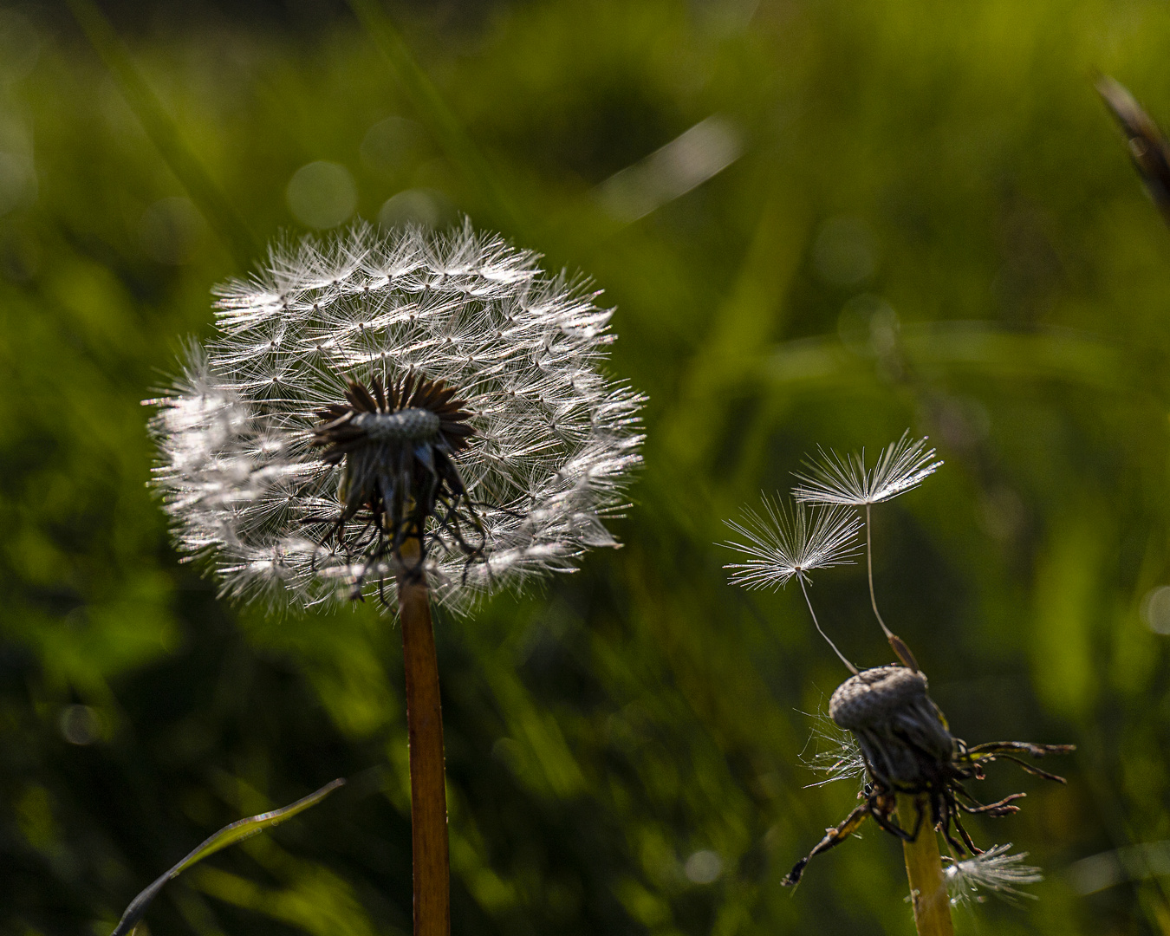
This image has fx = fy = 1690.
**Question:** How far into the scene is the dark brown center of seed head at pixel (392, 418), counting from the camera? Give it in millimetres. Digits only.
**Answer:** 143

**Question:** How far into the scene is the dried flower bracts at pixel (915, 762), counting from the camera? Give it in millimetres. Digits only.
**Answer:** 125

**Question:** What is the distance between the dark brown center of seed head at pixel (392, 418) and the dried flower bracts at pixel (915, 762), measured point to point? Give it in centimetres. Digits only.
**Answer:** 5.2

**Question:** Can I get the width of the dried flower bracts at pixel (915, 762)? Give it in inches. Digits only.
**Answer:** 0.7

